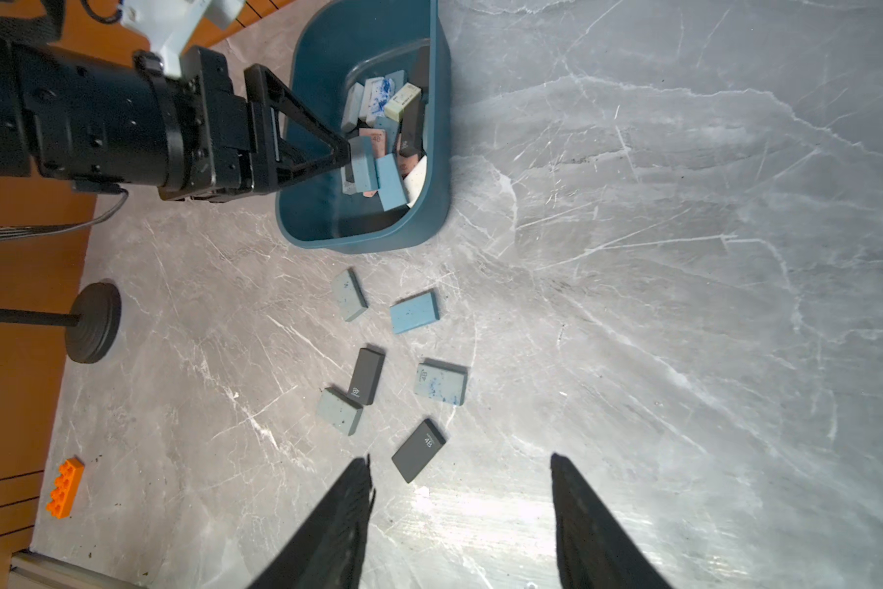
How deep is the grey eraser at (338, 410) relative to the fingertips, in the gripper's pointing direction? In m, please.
0.169 m.
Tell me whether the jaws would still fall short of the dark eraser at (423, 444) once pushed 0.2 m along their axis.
No.
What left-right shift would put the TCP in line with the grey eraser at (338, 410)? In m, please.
Left 0.118 m.
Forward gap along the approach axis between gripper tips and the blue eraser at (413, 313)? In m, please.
0.199 m.
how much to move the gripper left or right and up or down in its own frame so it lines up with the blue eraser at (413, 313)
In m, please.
Left 0.045 m; down 0.068 m.
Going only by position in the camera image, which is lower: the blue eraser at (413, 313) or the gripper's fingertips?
The gripper's fingertips.
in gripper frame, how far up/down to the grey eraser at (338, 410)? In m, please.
Down 0.149 m.
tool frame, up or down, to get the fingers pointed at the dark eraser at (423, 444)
Down.
